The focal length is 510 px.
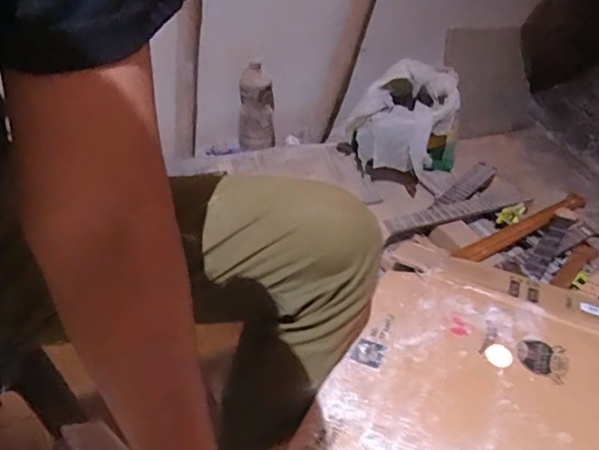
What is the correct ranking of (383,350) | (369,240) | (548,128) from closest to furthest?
(369,240)
(383,350)
(548,128)

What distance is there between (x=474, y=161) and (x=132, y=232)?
1501 mm

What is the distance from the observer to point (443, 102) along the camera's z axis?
1409 mm

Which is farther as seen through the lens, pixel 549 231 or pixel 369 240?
pixel 549 231

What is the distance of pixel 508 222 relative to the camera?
4.475 feet

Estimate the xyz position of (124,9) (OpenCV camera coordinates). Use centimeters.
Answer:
(-8.9, -11.1, 27.1)

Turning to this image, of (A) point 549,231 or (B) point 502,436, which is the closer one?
(B) point 502,436

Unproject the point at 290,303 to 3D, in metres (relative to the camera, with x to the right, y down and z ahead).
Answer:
(-0.008, 0.075, 0.488)

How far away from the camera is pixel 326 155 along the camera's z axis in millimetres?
1603

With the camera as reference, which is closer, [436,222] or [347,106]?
[436,222]

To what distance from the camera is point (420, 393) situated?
55.8 centimetres

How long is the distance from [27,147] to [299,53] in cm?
122.8

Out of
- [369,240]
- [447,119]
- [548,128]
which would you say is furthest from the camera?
[548,128]

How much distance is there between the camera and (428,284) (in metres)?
0.684

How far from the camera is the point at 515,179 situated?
1605 millimetres

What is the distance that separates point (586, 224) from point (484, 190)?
0.297m

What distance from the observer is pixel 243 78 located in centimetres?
146.1

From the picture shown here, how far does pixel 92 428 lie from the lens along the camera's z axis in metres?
0.458

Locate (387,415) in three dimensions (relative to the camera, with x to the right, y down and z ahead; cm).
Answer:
(9.4, 20.3, 53.4)

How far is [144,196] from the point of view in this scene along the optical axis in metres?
0.302

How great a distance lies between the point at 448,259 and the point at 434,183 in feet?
2.655

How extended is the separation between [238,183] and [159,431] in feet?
0.764

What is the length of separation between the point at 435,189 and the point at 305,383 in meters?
1.108
